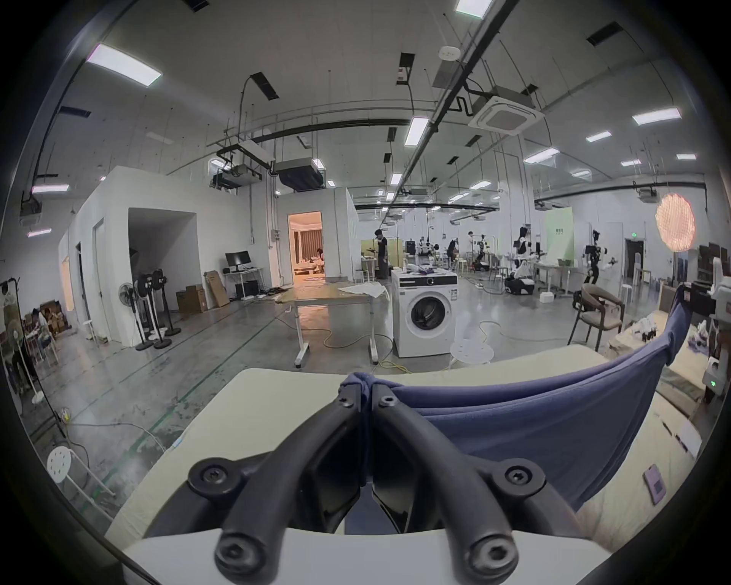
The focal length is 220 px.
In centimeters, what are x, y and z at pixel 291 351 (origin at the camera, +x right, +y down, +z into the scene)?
(-87.3, 69.1, 237.9)

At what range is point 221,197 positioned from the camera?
4.66m

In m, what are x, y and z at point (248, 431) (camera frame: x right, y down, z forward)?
(-0.401, 0.474, 0.567)

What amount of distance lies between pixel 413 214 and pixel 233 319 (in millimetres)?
7057

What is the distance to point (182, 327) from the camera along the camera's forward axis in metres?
3.11

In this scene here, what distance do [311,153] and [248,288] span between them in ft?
19.46

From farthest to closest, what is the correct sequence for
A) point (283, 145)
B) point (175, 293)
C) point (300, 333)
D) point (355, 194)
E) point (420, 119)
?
1. point (355, 194)
2. point (283, 145)
3. point (175, 293)
4. point (420, 119)
5. point (300, 333)

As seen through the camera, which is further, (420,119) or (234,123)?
(234,123)

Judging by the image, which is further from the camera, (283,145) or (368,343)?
(283,145)

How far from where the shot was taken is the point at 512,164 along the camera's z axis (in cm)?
532.1

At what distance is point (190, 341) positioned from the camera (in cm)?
254.8

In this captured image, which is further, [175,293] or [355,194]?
[355,194]

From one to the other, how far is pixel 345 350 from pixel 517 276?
4339 millimetres

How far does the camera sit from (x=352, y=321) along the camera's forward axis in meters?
3.39

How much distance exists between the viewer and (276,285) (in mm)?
6549

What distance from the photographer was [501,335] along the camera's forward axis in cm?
243.5

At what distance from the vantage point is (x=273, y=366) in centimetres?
202.9

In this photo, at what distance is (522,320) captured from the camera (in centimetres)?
282.4

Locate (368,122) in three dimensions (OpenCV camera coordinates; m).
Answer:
(0.043, -3.469, 3.491)

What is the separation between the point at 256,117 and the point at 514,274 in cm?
795.9

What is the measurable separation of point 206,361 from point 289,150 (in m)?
7.60

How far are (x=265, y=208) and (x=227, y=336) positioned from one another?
4460 mm

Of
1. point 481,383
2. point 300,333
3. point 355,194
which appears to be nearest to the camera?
point 481,383
